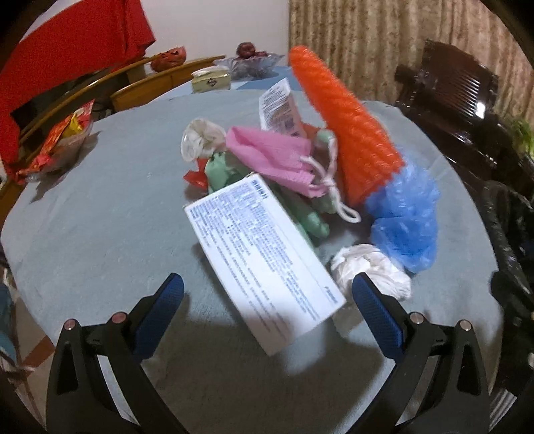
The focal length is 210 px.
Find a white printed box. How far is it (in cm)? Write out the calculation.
Location: (264, 260)
Opposite edges: (222, 286), (301, 234)
Apparent span = √((301 − 222)² + (286 − 234)²) = 95 px
Physical span ≈ 5.4 cm
Depth = focal length × physical span ÷ apparent span = 210 × 5.4 ÷ 95 = 11.9 cm
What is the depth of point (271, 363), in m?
0.108
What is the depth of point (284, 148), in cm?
12.8
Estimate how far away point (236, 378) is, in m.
0.102
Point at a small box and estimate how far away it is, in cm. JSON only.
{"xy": [210, 80], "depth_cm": 48.3}
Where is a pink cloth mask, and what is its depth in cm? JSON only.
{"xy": [274, 157], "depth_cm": 13.2}
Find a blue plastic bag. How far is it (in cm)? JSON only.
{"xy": [404, 214], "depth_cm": 12.5}
